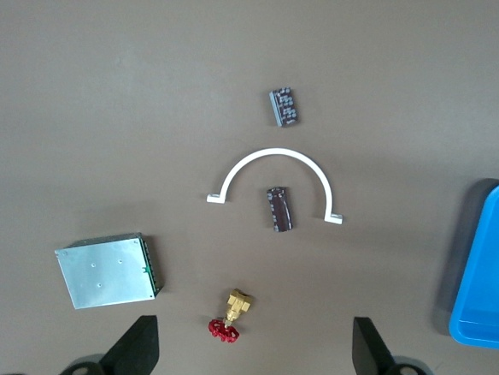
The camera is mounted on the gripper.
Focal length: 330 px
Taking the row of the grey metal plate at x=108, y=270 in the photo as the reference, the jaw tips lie below it.
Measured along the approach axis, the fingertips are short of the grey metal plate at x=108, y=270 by 13 in.
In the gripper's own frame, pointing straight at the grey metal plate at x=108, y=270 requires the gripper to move down.
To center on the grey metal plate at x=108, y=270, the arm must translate left.
